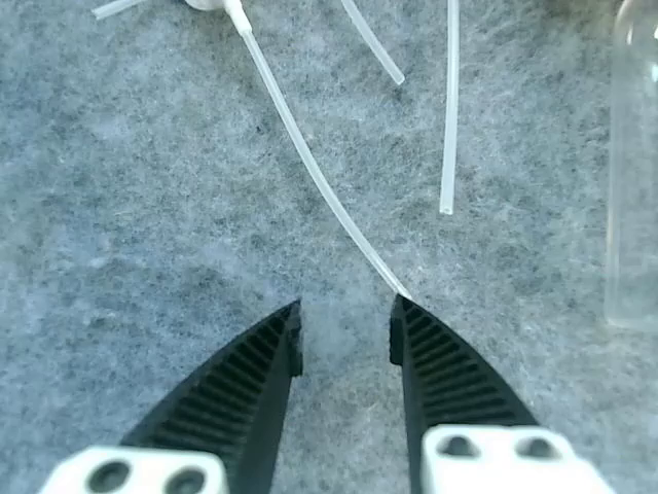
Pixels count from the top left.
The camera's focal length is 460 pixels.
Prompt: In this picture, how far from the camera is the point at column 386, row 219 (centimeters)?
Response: The point at column 386, row 219 sits about 14 centimeters away.

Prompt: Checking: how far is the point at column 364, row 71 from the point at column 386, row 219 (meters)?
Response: Looks like 0.05 meters.

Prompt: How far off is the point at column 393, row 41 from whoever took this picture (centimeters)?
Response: 14 centimeters or so.

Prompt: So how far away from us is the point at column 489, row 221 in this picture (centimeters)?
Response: 14 centimeters.

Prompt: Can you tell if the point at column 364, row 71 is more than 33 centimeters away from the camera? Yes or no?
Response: No

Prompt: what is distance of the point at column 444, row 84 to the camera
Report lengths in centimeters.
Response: Roughly 14 centimeters.

